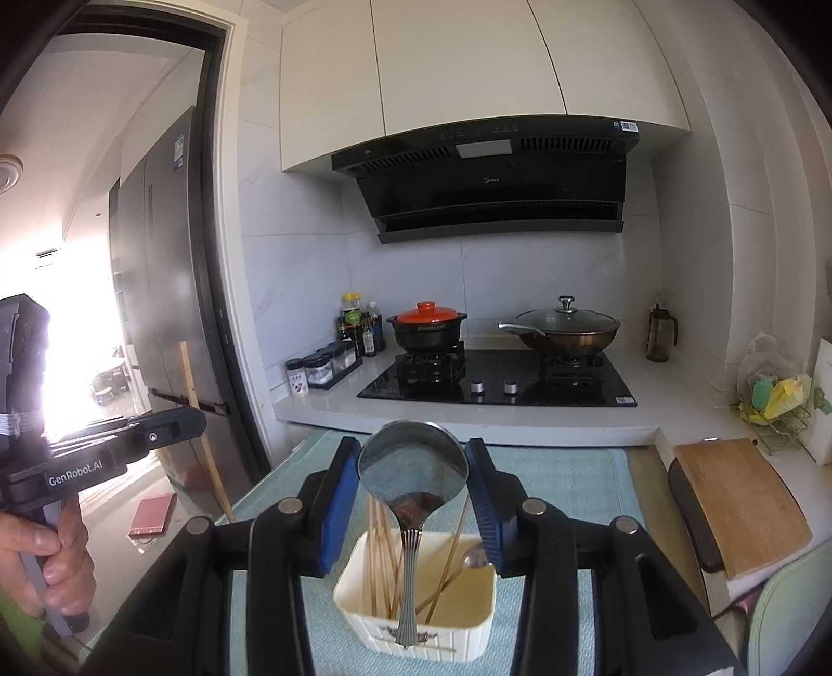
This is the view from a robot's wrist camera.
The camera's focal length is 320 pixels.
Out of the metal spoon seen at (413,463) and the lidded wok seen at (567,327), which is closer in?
The metal spoon
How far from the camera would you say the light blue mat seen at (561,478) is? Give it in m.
0.54m
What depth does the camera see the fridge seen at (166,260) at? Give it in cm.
83cm
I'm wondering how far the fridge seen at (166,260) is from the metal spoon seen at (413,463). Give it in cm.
117cm
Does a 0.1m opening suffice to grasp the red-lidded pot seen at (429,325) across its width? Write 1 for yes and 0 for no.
0
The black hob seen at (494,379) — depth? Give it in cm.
89cm
